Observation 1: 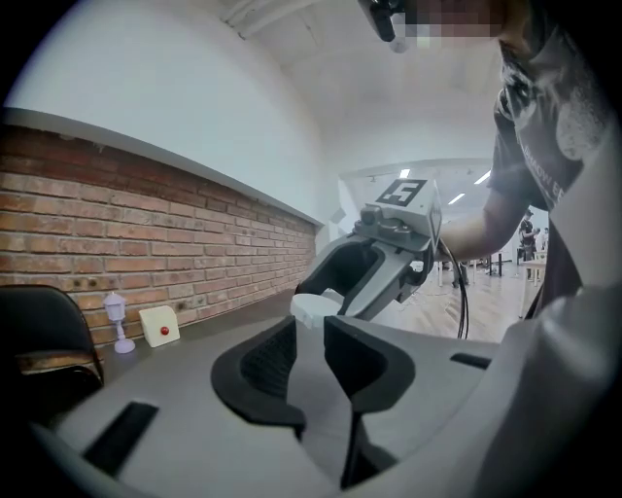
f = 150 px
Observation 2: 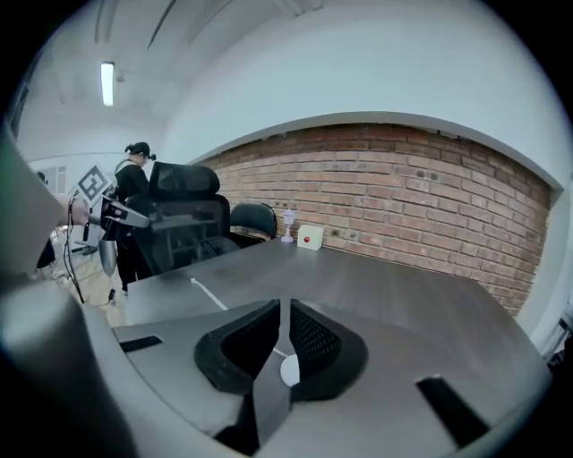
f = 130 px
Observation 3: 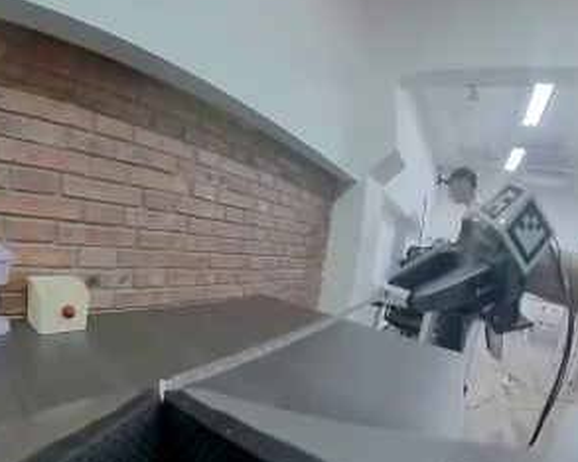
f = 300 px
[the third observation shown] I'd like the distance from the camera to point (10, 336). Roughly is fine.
38 centimetres

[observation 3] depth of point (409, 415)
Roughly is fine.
53 centimetres

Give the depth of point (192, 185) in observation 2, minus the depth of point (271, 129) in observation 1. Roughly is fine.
-36 centimetres

